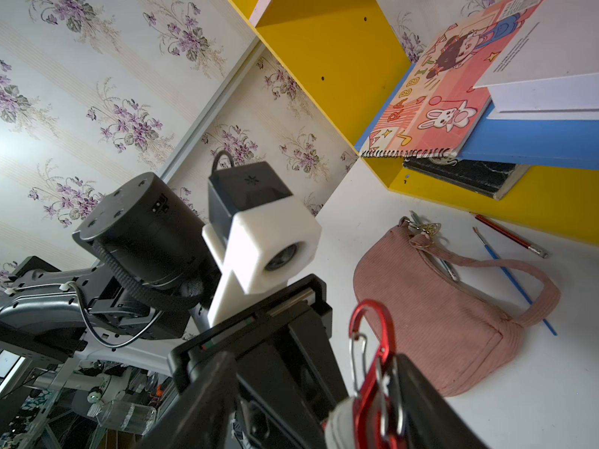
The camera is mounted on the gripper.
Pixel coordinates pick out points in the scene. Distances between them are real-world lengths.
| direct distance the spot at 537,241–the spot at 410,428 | 37 centimetres |
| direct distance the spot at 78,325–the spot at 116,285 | 7 centimetres |
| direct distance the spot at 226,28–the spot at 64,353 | 66 centimetres |
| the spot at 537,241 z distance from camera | 32 centimetres |
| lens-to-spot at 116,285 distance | 25 centimetres |
